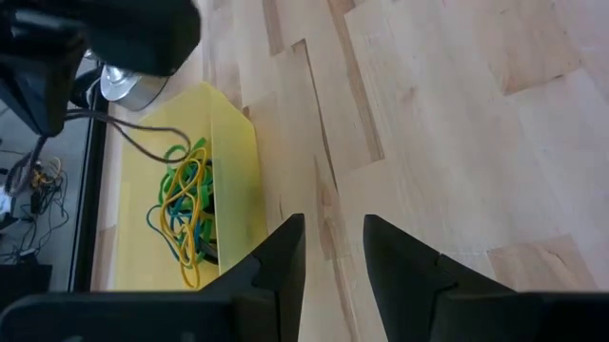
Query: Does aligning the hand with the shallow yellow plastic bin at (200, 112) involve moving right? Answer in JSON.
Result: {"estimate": false}
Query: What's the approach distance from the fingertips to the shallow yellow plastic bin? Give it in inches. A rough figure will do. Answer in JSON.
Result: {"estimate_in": 8}
